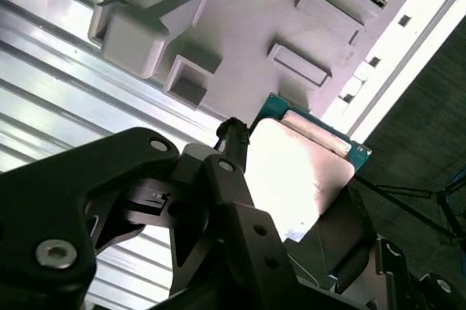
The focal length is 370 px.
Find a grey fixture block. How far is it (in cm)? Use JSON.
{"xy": [287, 60], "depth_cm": 32.0}
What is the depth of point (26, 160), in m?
0.42
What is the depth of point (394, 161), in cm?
130.8
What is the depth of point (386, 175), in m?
1.34
